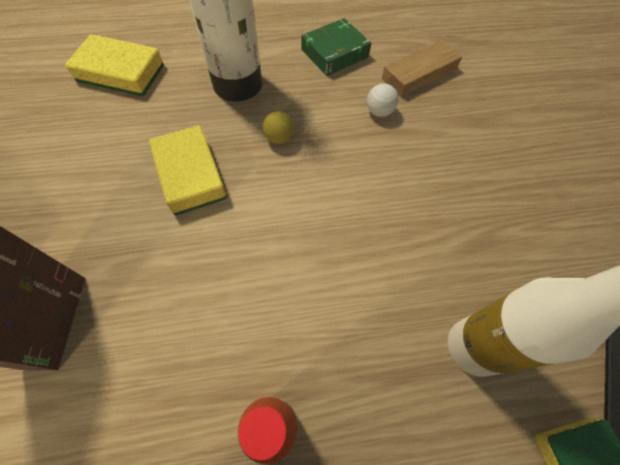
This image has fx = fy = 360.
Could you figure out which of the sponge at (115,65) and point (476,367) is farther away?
sponge at (115,65)
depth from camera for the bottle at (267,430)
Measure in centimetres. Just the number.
23.1
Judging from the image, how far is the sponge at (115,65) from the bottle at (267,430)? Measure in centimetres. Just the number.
53.4
